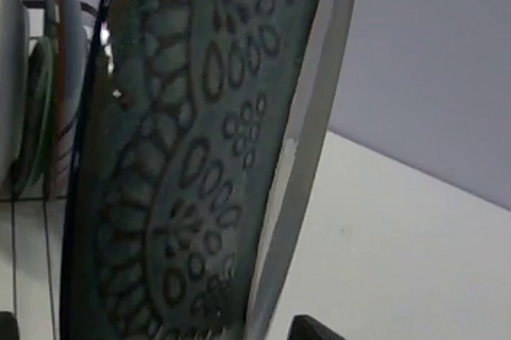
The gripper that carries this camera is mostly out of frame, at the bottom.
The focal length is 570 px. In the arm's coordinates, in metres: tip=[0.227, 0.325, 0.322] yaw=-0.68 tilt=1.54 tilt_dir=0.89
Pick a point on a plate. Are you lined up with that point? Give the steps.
Plate: at (9, 13)
Spot straight below the gripper: (149, 329)
Error right in the picture ≈ -0.106 m
Error up in the picture ≈ 0.309 m
Picture right, in the arm's axes = (cos(yaw), sin(yaw)) = (cos(-0.68), sin(-0.68)) = (0.778, -0.629)
Picture up, in the arm's axes = (-sin(yaw), cos(yaw)) = (0.629, 0.778)
Move = error right * picture right + error up * picture up = -0.106 * (0.778, -0.629) + 0.309 * (0.629, 0.778) = (0.112, 0.307) m
Target = tip + move = (0.227, 0.325) + (0.112, 0.307) = (0.339, 0.632) m
Length of the move = sqrt(0.112^2 + 0.307^2) = 0.327 m
Lined up (within 0.02 m)? 0.327 >= 0.02, so no
